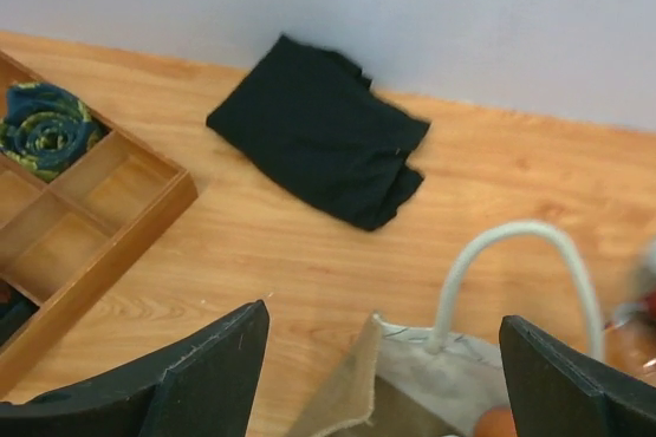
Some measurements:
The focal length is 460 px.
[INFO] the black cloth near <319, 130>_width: 226 millimetres.
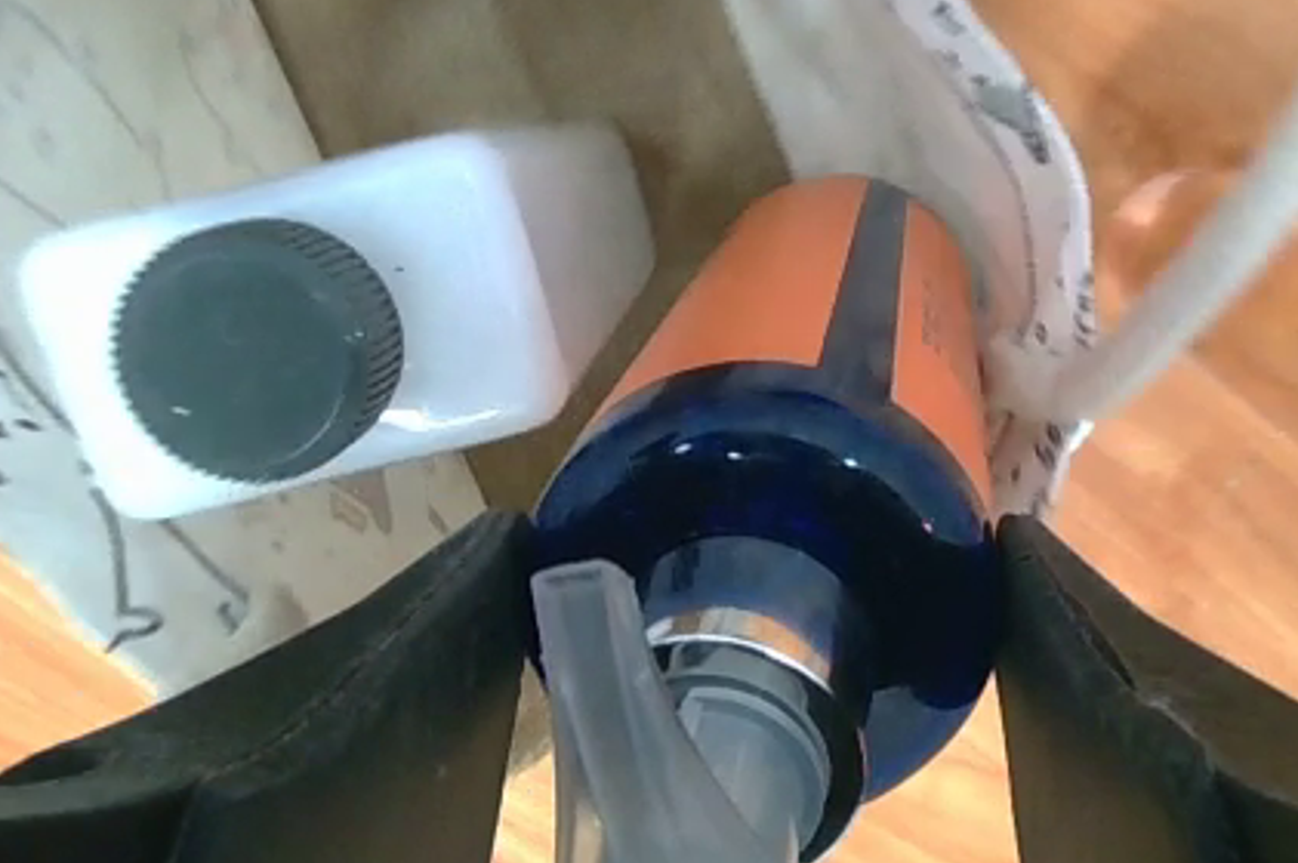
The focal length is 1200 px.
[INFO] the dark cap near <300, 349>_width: 37 millimetres.
